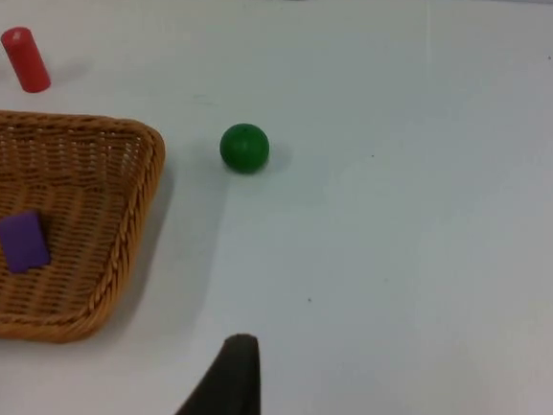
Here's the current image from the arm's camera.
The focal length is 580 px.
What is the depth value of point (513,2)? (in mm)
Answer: 743 millimetres.
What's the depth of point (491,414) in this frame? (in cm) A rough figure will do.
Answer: 39 centimetres.
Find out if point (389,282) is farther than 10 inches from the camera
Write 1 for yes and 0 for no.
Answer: 1
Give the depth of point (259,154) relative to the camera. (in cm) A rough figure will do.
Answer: 52 centimetres.
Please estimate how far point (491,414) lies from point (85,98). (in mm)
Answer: 481 millimetres.
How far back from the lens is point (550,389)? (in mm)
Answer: 400 millimetres.
